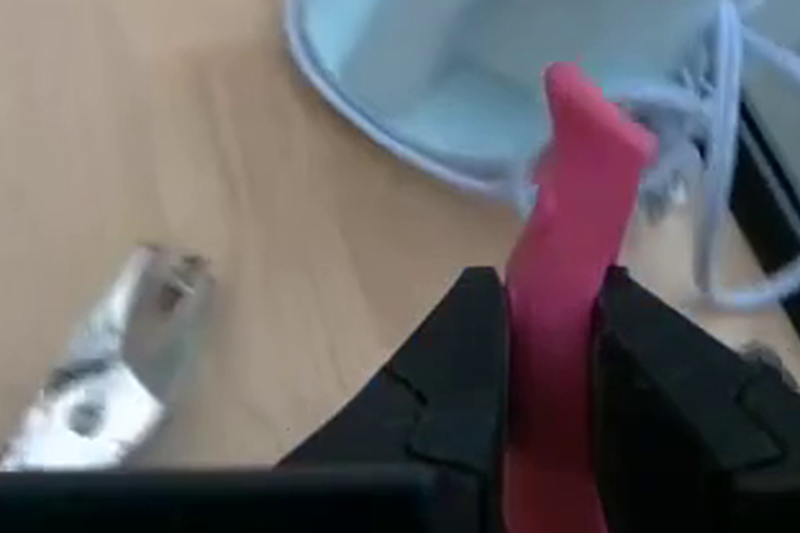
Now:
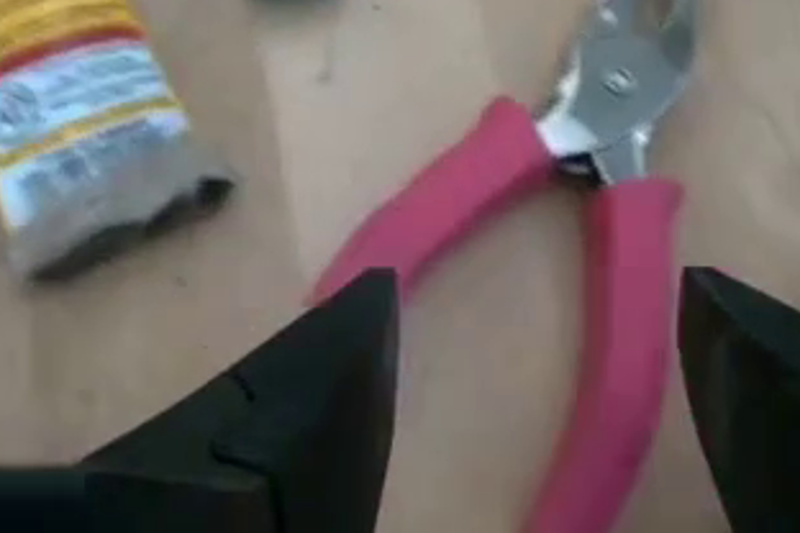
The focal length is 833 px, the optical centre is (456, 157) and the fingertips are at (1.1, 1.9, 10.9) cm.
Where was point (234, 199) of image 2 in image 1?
out of view
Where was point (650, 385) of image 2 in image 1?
out of view
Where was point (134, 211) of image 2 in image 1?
out of view
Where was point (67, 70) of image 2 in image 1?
out of view
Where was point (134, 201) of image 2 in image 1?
out of view
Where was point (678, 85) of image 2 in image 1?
[152, 412]
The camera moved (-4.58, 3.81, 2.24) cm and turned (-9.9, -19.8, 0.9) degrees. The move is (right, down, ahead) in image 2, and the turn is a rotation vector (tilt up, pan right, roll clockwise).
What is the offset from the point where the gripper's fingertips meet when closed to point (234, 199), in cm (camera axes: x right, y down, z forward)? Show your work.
Same point in image 1: out of view, so can't triangulate
Depth ≈ 16.3 cm
Right of the camera = (x - centre x) · depth / focal length = (234 - 456) · 16.3 / 833 = -4.3 cm
Down from the camera = (y - centre y) · depth / focal length = (199 - 157) · 16.3 / 833 = 0.8 cm
Offset = (right, down, depth) - fingertips = (-4.3, 0.8, 16.3) - (1.1, 1.9, 10.9) = (-5.4, -1.1, 5.4) cm
Would the fingertips close on that exact spot? no
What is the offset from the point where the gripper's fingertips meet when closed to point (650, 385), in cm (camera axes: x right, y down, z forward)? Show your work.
Same point in image 1: out of view, so can't triangulate
Depth ≈ 15.3 cm
Right of the camera = (x - centre x) · depth / focal length = (650 - 456) · 15.3 / 833 = 3.6 cm
Down from the camera = (y - centre y) · depth / focal length = (385 - 157) · 15.3 / 833 = 4.2 cm
Offset = (right, down, depth) - fingertips = (3.6, 4.2, 15.3) - (1.1, 1.9, 10.9) = (2.5, 2.3, 4.4) cm
Would the fingertips close on that exact spot? no
